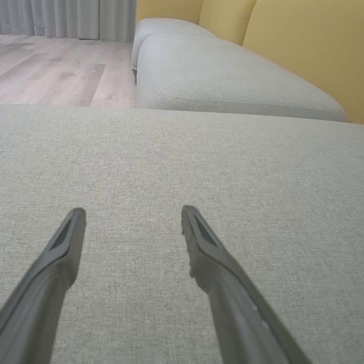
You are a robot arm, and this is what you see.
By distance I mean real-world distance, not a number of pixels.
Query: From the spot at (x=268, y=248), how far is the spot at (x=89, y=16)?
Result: roughly 390.2 cm
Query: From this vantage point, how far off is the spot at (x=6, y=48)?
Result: roughly 234.8 cm
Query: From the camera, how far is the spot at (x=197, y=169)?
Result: roughly 28.9 cm
